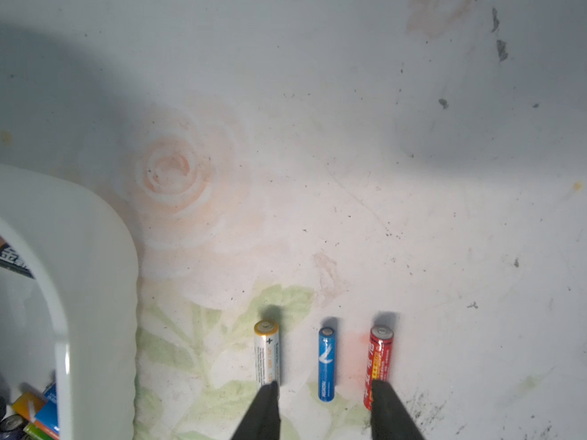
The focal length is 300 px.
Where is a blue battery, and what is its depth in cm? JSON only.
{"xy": [326, 333], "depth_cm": 17.7}
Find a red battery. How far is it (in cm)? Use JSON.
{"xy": [380, 333], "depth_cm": 17.5}
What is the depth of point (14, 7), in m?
0.147
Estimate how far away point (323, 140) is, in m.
0.156
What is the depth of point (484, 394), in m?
0.191
